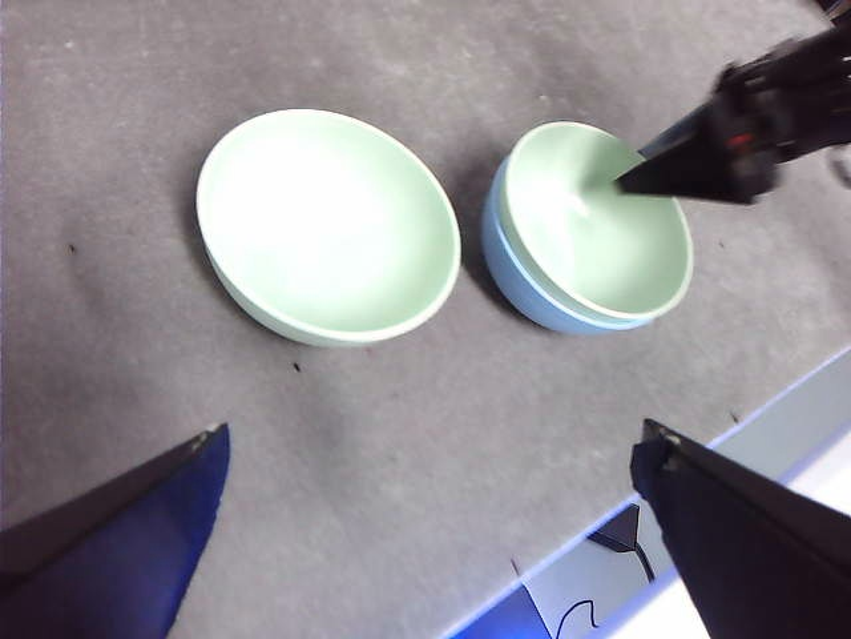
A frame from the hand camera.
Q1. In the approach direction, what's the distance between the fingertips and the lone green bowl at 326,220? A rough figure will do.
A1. 24 centimetres

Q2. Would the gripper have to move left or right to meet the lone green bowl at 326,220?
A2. Left

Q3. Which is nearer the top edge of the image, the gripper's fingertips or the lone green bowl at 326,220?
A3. The lone green bowl at 326,220

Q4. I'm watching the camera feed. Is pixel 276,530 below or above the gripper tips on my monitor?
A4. Below

